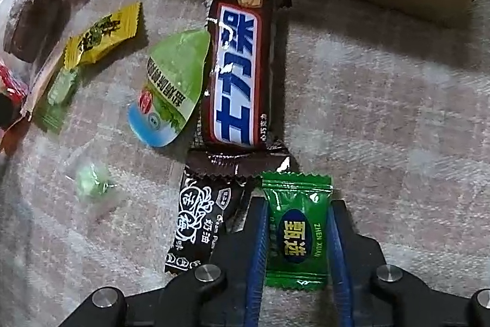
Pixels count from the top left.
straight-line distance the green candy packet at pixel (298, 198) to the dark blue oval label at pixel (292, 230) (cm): 1.2
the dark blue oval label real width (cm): 1.2
